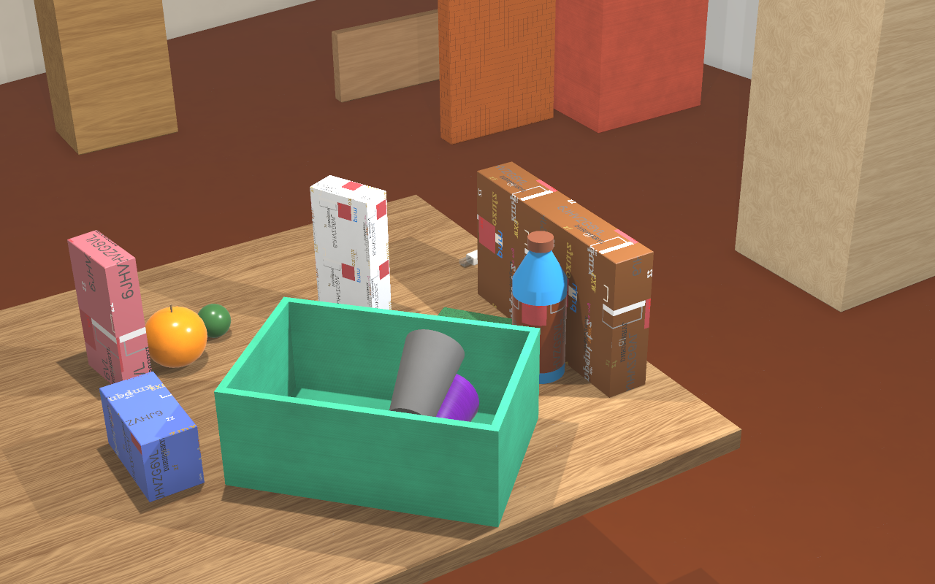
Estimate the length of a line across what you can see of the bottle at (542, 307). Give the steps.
Actual size ≈ 6.2 cm
Edge pixels: (512, 307), (566, 307)
Apparent size = 566 - 512 = 54 px
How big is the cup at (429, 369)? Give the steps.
Actual size ≈ 9.3 cm
Edge pixels: (419, 414), (438, 332)
Apparent size = √((438 - 419)² + (414 - 332)²) = 84 px
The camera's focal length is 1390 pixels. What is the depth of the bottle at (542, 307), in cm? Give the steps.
Distance = focal length · actual size / apparent size = 1390 · 6.2 / 54 = 159.6 cm
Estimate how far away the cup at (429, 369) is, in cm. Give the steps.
Distance = focal length · actual size / apparent size = 1390 · 9.3 / 84 = 153.9 cm
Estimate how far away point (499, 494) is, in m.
1.405
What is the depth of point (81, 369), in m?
1.688
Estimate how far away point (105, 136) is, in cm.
400.0
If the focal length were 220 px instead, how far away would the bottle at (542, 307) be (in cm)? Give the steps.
Distance = focal length · actual size / apparent size = 220 · 6.2 / 54 = 25.3 cm
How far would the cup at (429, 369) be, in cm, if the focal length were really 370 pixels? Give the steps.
Distance = focal length · actual size / apparent size = 370 · 9.3 / 84 = 41.0 cm
